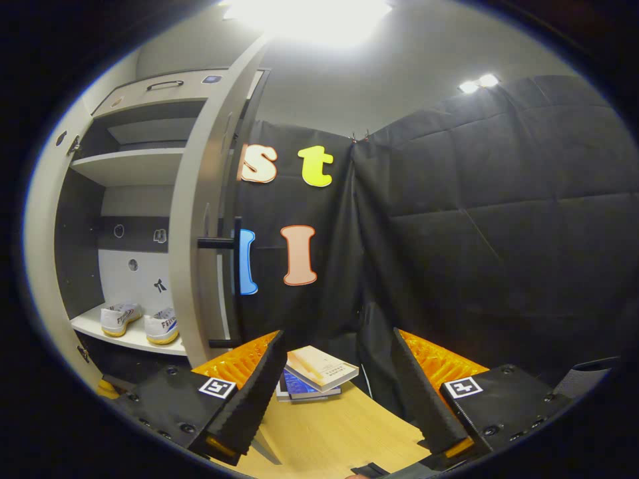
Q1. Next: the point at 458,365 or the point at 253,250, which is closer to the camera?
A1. the point at 458,365

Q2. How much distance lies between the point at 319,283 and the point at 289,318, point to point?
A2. approx. 258 mm

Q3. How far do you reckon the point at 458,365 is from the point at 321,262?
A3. approx. 1006 mm

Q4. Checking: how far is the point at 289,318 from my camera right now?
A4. approx. 994 mm

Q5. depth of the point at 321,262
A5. approx. 1077 mm

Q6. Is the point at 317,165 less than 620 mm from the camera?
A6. no

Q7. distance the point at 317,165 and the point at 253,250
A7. approx. 615 mm

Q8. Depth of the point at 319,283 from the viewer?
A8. approx. 1067 mm

